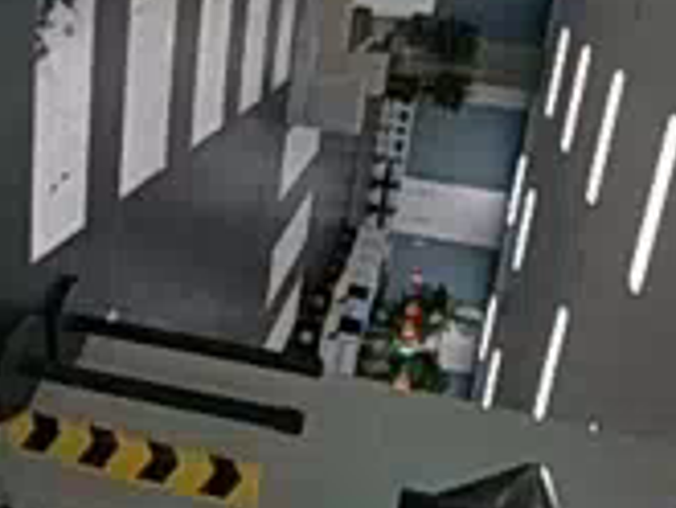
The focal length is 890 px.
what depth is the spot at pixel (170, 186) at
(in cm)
About 393.6 centimeters
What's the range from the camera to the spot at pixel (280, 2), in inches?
About 222.1 inches
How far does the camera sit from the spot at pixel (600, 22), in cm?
About 1006.2 centimeters
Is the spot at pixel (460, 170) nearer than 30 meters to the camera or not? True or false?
True
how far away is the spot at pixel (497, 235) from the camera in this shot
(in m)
About 15.391 meters
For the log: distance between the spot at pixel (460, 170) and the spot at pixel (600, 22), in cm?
About 541.8 centimeters
